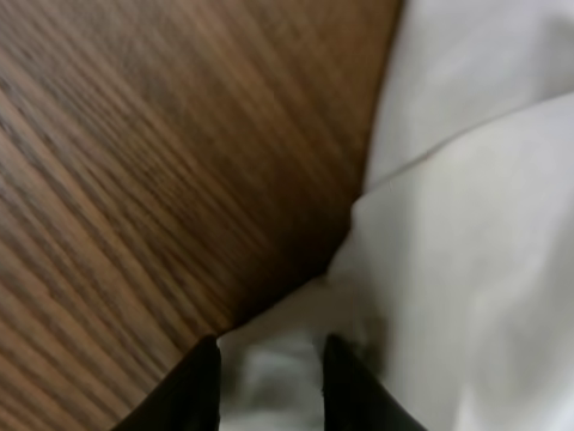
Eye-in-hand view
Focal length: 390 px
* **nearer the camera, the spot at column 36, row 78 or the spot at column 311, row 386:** the spot at column 36, row 78
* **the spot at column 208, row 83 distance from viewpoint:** 8 cm
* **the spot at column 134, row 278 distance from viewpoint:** 10 cm
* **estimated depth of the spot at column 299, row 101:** 9 cm
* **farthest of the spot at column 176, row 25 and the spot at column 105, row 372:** the spot at column 105, row 372
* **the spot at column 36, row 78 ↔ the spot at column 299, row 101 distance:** 6 cm
